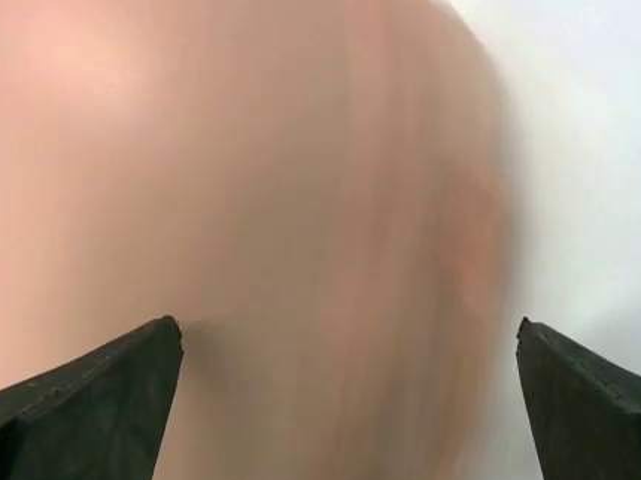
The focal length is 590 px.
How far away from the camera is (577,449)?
10.3 cm

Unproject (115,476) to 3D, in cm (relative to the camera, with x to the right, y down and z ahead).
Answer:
(-4.0, 4.6, 11.6)

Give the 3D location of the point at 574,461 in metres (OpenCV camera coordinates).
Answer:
(0.047, 0.041, 0.103)

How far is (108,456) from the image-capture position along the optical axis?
11.3cm

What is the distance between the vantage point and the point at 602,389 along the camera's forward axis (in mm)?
92

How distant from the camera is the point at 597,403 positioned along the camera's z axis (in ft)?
0.307

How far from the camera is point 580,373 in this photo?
0.332 feet

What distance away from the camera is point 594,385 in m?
0.095

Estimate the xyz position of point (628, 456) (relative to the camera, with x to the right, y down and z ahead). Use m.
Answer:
(0.046, 0.032, 0.081)

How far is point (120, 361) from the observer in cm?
11.9

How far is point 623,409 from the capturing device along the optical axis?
3.28 inches

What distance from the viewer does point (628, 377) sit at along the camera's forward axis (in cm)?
9.6
